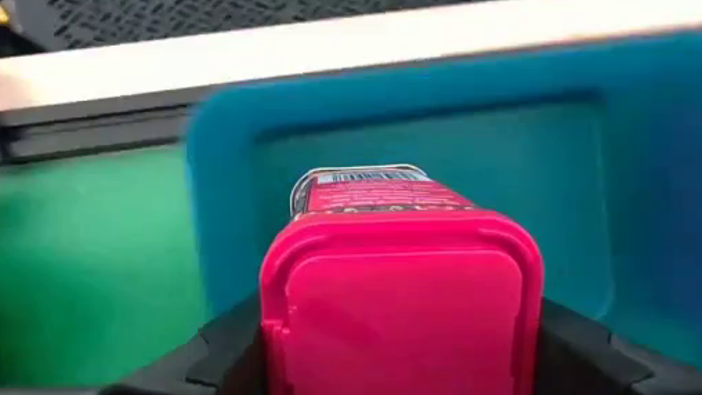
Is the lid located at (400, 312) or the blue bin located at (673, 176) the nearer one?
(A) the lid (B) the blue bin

(A)

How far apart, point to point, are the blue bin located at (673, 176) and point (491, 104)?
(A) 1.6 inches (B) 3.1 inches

(B)

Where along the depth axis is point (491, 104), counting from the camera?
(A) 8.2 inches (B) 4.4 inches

(A)

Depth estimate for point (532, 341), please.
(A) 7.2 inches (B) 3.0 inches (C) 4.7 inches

(B)

